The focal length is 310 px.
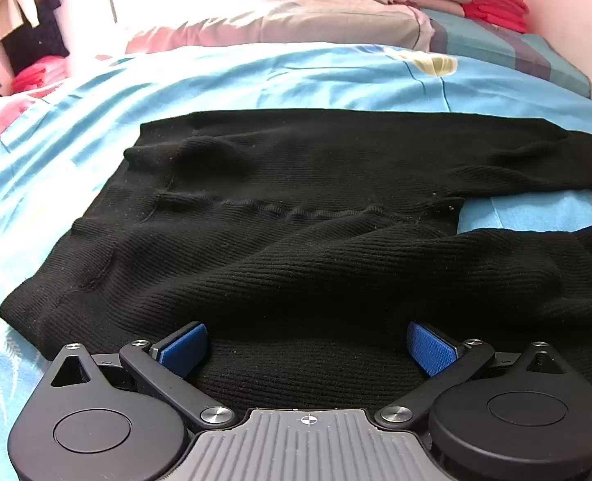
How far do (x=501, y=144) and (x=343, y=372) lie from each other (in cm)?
24.6

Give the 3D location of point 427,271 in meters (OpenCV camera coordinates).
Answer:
(0.057, 0.013, 0.123)

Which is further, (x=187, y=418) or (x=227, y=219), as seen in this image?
(x=227, y=219)

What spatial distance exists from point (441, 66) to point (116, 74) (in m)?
0.509

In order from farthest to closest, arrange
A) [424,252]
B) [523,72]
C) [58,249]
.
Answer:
[523,72] → [58,249] → [424,252]

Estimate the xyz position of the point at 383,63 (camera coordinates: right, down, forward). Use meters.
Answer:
(0.112, -0.230, 0.336)

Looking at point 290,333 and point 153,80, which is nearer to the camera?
point 290,333

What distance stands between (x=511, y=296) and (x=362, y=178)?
0.132m

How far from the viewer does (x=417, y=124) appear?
255 mm

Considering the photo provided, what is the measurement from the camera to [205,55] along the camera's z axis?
385 mm

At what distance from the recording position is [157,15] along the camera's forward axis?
0.762 meters

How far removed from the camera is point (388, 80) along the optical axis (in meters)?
0.318

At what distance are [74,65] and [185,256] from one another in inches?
80.22

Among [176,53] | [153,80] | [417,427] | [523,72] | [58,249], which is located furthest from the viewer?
[523,72]

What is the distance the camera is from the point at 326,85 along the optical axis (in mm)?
315

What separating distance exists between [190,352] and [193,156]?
170 mm

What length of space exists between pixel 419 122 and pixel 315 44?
23.3 cm

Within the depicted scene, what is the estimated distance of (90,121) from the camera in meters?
0.306

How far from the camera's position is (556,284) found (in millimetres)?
109

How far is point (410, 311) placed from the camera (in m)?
0.127

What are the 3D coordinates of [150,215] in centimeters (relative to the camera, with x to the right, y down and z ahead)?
(-10.4, -1.9, 20.2)

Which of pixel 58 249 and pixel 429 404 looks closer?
pixel 429 404

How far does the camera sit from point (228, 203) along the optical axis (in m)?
0.204
